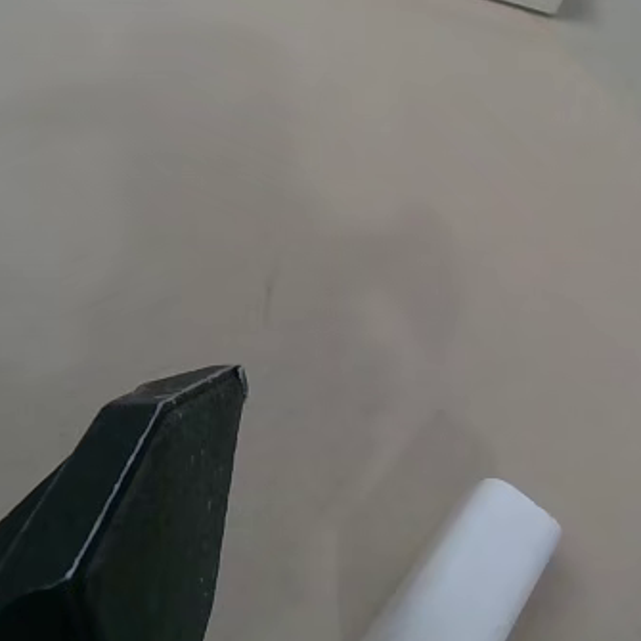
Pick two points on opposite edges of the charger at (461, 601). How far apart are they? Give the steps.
Real size ≈ 2.6 cm
Edges: (412, 574), (511, 628)
Size in pixels = √((511 - 412)² + (628 - 574)²) = 113 px
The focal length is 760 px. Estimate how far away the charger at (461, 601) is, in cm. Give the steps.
Depth = focal length · real size / size in pixels = 760 · 2.6 / 113 = 17.5 cm
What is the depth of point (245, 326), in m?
0.214
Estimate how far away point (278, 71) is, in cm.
27.3
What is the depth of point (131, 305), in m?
0.207
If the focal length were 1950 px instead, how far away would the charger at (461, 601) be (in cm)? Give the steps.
Depth = focal length · real size / size in pixels = 1950 · 2.6 / 113 = 44.9 cm
